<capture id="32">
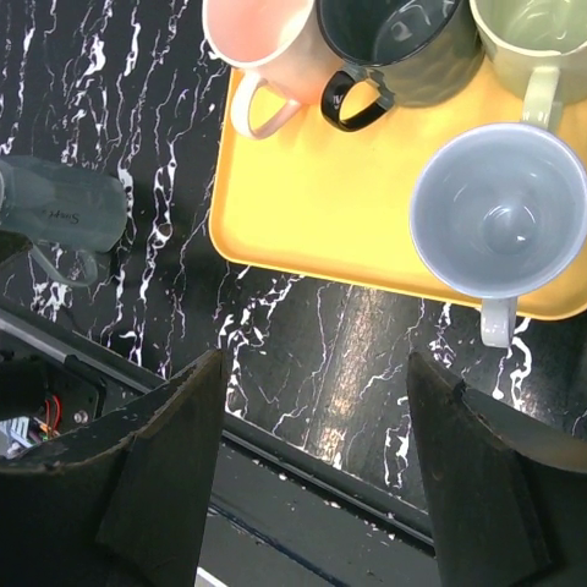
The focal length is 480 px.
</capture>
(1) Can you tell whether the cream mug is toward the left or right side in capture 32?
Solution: right
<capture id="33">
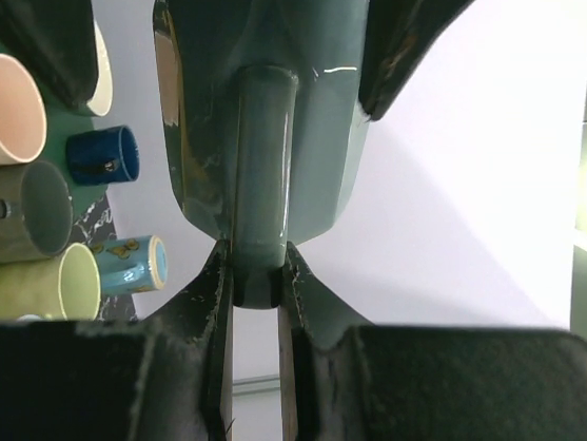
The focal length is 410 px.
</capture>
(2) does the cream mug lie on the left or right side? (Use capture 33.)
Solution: left
